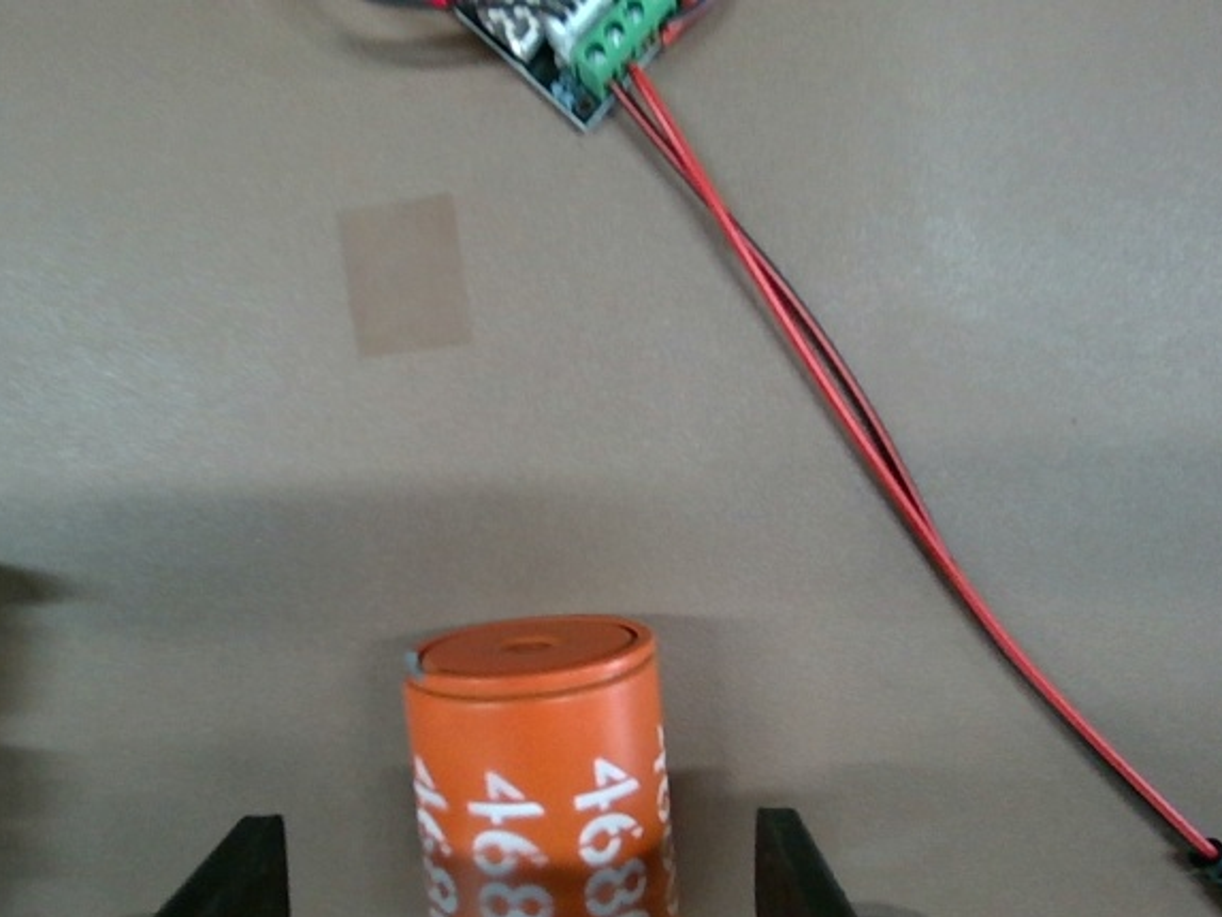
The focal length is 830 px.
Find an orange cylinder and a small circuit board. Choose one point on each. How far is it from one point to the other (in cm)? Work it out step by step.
Orange cylinder: pixel (538, 819), depth ≈ 12.9 cm
Small circuit board: pixel (591, 43), depth ≈ 14.4 cm
Difference in the image plane ≈ 13.1 cm
Depth difference = 14.4 − 12.9 = 1.5 cm
Distance = √(difference in the image plane² + depth difference²) = √(13.1² + 1.5²) = 13.2 cm
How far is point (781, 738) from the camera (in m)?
0.169
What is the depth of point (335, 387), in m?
0.166
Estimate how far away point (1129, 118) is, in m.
0.157
